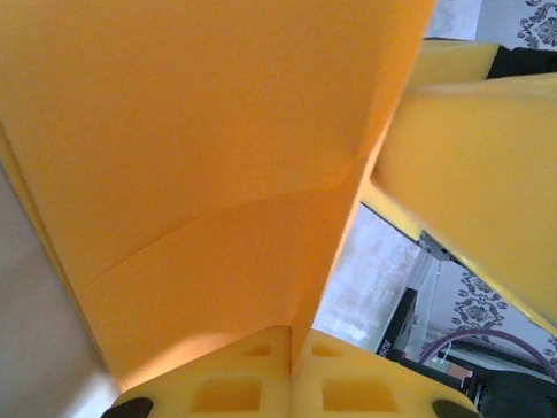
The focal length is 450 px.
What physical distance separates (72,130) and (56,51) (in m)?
0.012

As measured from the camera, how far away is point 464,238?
6.5 cm

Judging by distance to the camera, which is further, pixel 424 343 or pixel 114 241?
pixel 424 343

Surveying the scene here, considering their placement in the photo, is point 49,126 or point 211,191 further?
point 211,191

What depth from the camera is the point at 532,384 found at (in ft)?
1.091

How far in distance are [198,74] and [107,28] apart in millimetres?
15

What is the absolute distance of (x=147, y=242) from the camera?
84mm

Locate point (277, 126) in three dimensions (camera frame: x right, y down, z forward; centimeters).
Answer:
(0.0, -1.5, 7.9)

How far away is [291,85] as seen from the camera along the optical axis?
0.245 ft

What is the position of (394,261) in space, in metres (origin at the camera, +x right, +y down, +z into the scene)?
(0.087, 0.039, 0.339)

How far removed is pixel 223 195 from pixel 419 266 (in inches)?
16.53

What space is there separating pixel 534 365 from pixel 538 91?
2.269ft

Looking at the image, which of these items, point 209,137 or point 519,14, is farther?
point 519,14

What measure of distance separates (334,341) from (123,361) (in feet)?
0.139

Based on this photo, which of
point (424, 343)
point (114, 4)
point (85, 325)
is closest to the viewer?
point (114, 4)

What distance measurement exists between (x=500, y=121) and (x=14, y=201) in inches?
2.70

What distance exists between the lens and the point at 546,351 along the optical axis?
0.665 m

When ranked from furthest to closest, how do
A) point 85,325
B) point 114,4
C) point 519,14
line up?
point 519,14 → point 85,325 → point 114,4

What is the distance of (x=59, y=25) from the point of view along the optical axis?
2.32 inches

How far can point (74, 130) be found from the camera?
0.067 metres

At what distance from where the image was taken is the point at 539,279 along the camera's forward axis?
62 mm

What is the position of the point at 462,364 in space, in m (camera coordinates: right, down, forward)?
(0.270, 0.228, 0.667)

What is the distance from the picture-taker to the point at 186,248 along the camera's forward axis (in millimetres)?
90
